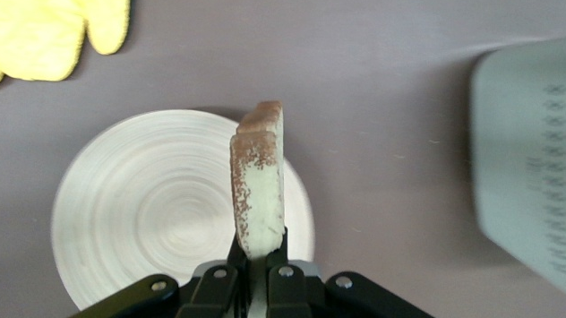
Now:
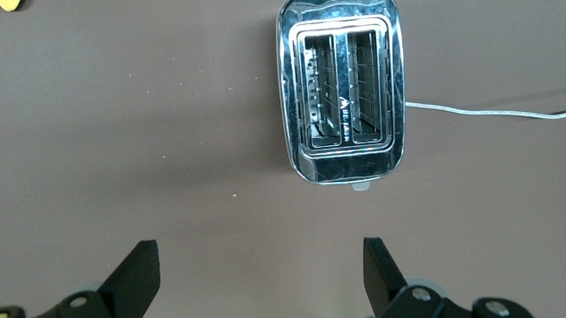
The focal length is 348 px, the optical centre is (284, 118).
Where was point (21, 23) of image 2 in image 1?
[119, 70]
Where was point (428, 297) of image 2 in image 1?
on the gripper
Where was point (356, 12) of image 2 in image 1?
out of view
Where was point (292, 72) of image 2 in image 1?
out of view
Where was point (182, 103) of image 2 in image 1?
[333, 177]
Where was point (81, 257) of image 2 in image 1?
out of view
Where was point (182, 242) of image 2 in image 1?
out of view
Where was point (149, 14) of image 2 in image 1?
[294, 57]
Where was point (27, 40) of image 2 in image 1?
[125, 93]
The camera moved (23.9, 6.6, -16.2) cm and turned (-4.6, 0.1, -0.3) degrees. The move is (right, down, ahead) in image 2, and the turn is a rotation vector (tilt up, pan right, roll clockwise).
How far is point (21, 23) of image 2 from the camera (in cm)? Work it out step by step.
In image 1: (119, 70)
Lens distortion: small
Without the rotation = (119, 70) rotated by (4.6, -0.1, 0.3) degrees = (116, 40)
Parallax in x = 116 - 21 = 95 px
Pixels from centre = 116 - 284 = -168 px
Depth = (focal length × move right - pixels from centre × move ahead) / parallax = (348 × 23.9 - (-168) × (-16.2)) / 95 = (8317.2 - 2721.6) / 95 = 5595.6 / 95 = 58.9 cm
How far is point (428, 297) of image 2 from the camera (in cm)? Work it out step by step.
In image 1: it moves with the camera, so can't triangulate
Estimated depth ≈ 10.2 cm
